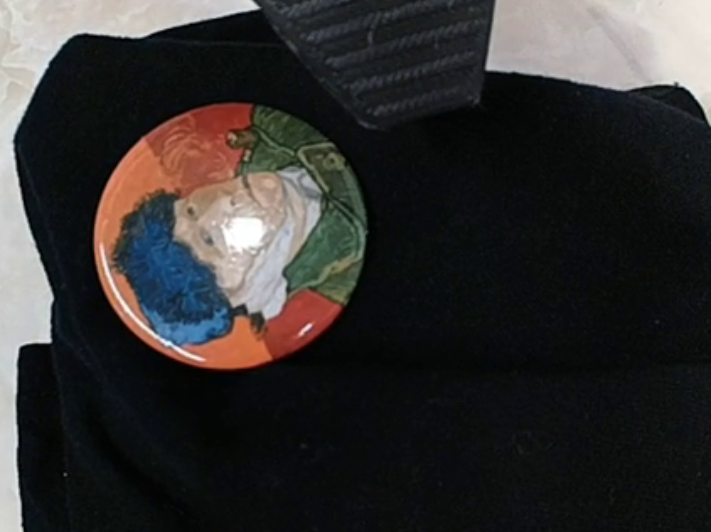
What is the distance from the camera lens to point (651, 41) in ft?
0.540

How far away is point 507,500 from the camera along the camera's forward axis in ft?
0.263

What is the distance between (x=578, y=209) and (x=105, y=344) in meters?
0.081

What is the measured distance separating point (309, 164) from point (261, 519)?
56mm

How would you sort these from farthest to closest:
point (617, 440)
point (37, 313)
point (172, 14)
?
1. point (172, 14)
2. point (37, 313)
3. point (617, 440)

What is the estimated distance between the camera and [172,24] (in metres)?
0.179

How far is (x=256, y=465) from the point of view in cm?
8.4

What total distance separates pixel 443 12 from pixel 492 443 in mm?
60

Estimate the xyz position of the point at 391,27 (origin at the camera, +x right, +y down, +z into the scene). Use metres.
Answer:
(0.004, -0.027, 0.060)

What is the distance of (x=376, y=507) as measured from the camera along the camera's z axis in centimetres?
8.1

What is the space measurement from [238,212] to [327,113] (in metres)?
0.024

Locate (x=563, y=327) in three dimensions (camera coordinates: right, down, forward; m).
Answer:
(0.033, 0.009, 0.087)

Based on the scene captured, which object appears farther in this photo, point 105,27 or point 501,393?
point 105,27

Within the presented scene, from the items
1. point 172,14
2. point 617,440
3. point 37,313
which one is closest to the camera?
point 617,440

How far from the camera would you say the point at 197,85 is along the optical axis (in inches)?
3.80

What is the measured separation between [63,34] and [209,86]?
0.432ft

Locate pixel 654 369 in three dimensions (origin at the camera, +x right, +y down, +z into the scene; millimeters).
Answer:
(50, 17, 87)

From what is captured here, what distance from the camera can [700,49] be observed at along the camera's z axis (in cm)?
16.3

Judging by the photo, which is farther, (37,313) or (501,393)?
(37,313)

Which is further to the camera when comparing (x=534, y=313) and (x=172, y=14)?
(x=172, y=14)

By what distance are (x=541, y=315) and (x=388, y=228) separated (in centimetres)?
2.8

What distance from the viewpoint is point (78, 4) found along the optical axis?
0.611 feet

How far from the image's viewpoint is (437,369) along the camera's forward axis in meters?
0.087
